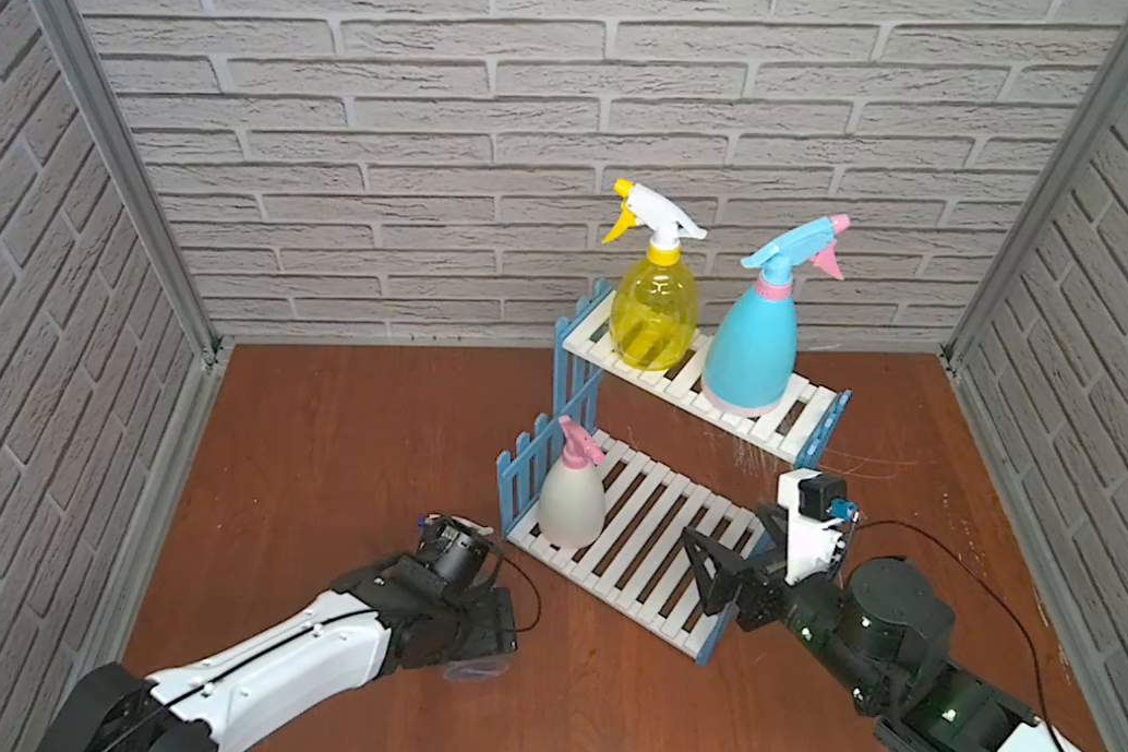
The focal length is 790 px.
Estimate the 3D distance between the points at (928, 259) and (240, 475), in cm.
102.6
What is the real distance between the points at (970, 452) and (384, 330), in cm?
88.4
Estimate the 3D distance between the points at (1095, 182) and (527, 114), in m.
0.703
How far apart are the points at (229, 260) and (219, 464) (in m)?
0.301
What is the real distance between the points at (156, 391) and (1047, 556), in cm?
125.4
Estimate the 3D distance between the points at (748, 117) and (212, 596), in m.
0.882
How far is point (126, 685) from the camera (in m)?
0.459
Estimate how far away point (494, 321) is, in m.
1.240
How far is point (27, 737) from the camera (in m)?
0.850
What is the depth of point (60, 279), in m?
0.894
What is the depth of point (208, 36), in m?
0.904
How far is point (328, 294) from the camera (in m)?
1.194
